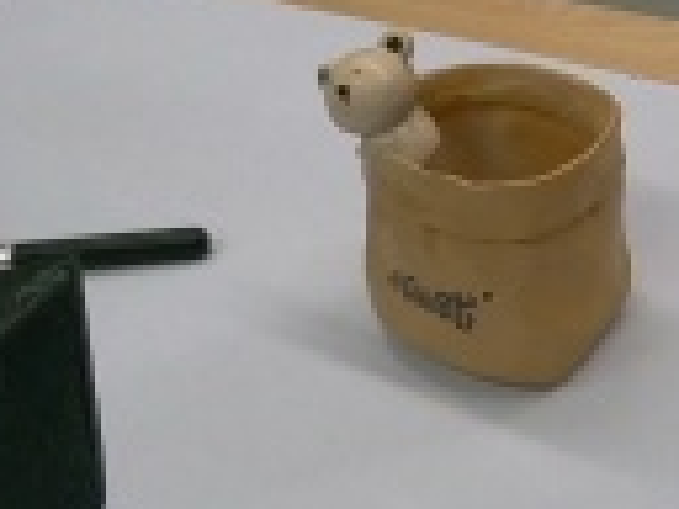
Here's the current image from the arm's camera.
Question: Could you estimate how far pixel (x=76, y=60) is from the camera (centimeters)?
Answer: 61.4

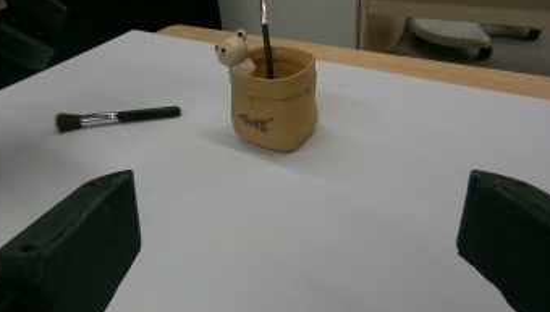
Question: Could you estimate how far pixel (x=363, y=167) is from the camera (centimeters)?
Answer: 30.7

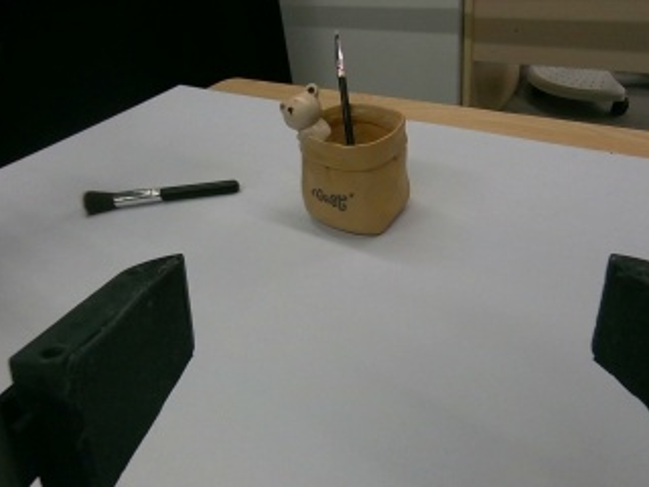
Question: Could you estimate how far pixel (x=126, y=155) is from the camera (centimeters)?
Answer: 52.5

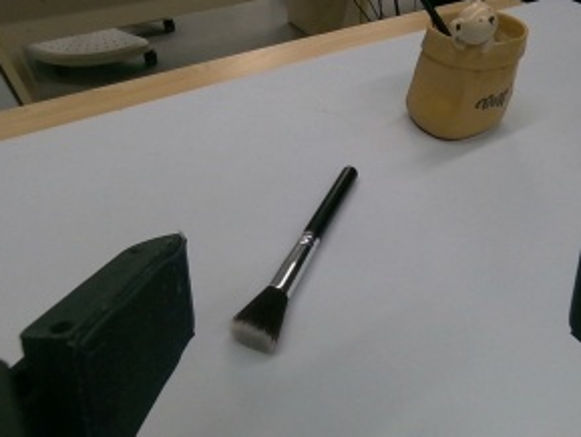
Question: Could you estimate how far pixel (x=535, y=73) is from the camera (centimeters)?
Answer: 42.3

